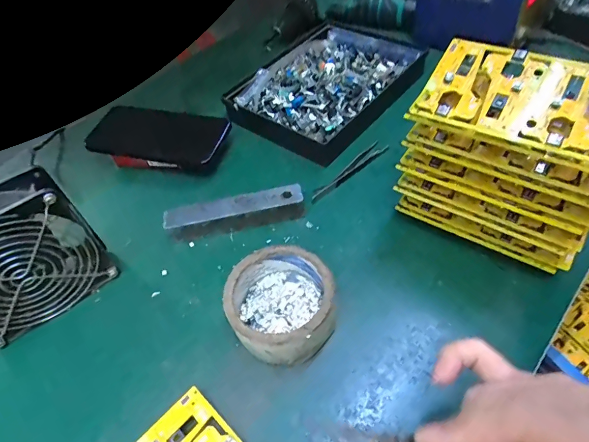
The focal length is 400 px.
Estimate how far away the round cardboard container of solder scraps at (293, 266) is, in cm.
32.3
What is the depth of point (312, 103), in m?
0.506
